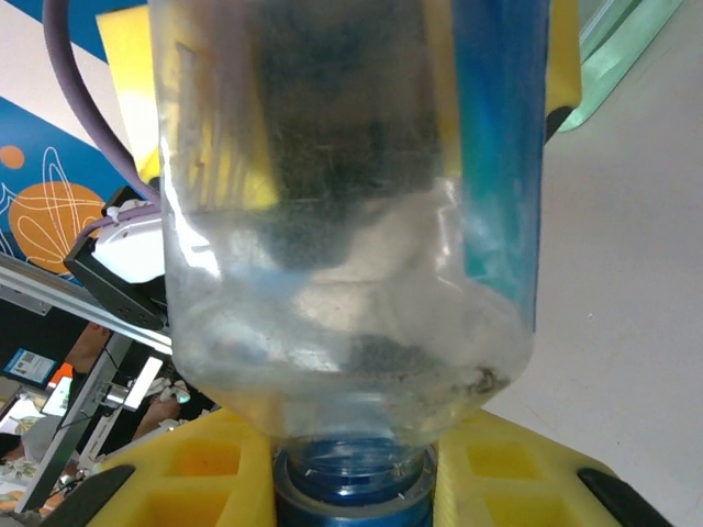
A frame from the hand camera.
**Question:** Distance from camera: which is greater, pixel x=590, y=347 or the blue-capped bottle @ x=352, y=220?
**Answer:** pixel x=590, y=347

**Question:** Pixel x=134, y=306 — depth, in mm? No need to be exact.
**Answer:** about 408 mm

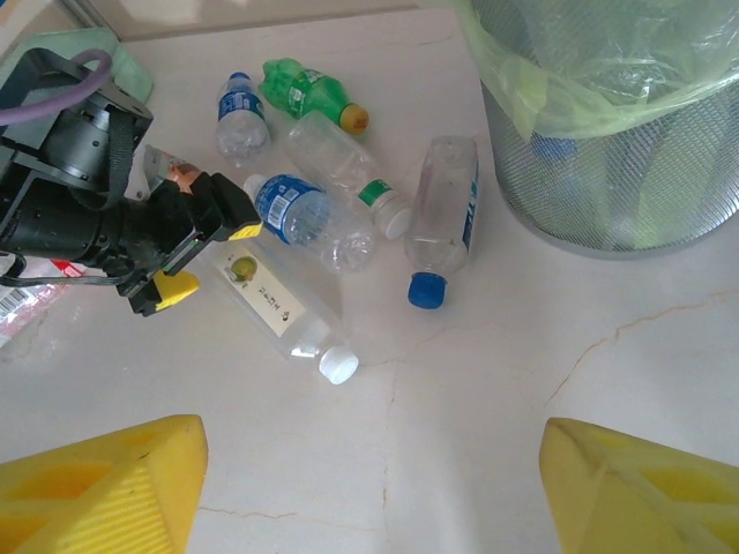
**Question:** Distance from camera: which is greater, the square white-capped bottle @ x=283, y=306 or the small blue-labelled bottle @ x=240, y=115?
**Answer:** the small blue-labelled bottle

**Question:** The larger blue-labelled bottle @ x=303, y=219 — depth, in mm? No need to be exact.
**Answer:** about 444 mm

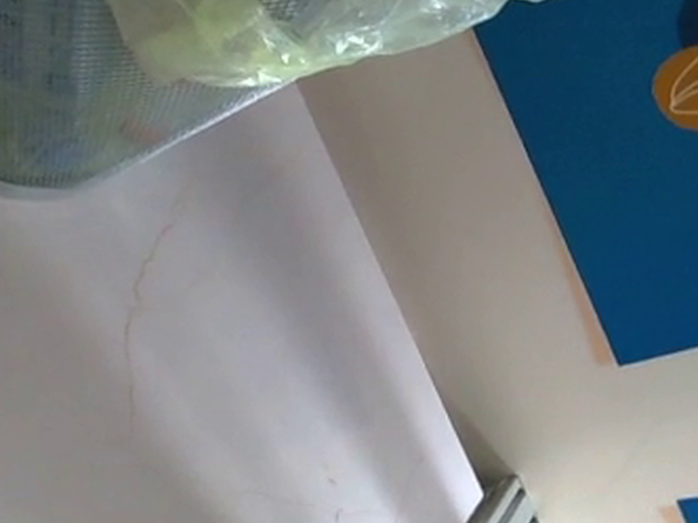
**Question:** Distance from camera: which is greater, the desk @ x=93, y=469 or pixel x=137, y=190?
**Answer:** pixel x=137, y=190

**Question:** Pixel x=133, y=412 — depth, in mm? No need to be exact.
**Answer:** about 440 mm

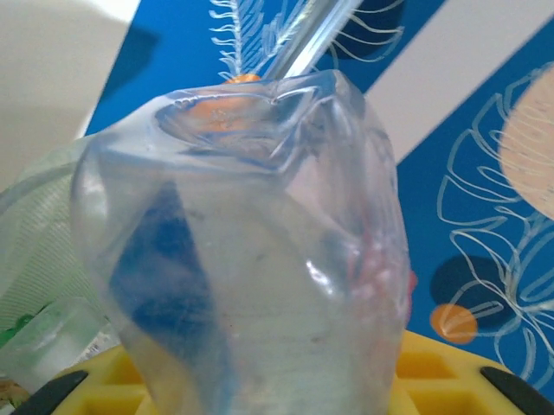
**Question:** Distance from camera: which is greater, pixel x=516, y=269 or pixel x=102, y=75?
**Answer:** pixel x=516, y=269

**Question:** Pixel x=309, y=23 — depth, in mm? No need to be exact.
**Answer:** about 507 mm

